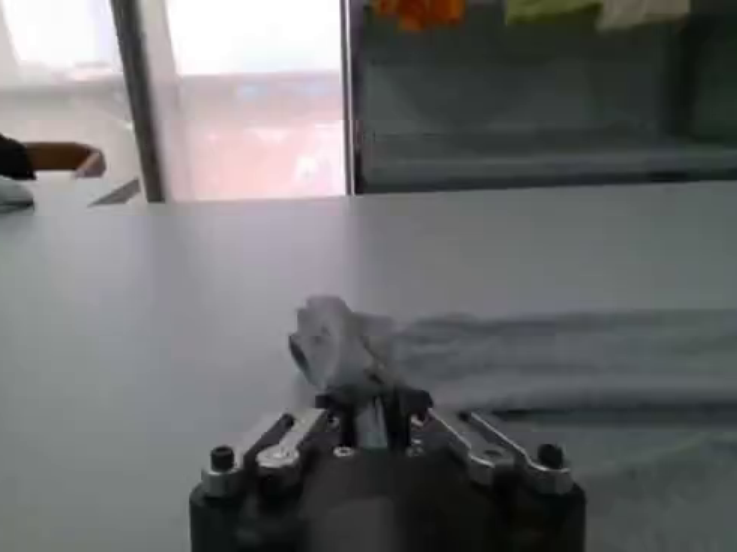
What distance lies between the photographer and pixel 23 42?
5.064ft

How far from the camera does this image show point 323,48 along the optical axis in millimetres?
1542

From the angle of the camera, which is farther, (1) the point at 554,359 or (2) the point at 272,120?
(2) the point at 272,120

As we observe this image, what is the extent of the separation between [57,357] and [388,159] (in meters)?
0.97

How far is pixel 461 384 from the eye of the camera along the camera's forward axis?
0.23 m

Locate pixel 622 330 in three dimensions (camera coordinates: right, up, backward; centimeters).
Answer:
(13.8, -3.0, -27.7)

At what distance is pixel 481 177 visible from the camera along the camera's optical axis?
1129 millimetres

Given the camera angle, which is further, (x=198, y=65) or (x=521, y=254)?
(x=198, y=65)

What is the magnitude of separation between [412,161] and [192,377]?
972mm

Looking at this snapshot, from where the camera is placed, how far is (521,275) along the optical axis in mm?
370

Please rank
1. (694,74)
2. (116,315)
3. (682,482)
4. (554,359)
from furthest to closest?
1. (694,74)
2. (116,315)
3. (554,359)
4. (682,482)

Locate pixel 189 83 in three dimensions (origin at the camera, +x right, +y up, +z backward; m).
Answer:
(-0.586, 0.632, -1.593)

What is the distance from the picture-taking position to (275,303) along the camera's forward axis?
33.5 centimetres

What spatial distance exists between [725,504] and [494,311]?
6.37 inches

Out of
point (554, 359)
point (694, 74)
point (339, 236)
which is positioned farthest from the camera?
point (694, 74)

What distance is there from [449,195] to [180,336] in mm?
391

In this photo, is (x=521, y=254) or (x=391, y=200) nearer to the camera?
(x=521, y=254)

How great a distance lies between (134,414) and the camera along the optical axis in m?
0.23

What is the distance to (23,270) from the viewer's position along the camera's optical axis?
0.40 m

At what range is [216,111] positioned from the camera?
5.331 feet

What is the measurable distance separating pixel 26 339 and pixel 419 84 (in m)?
1.31

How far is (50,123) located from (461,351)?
188.9cm

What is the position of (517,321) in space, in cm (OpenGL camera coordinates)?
(8.4, -2.6, -28.6)
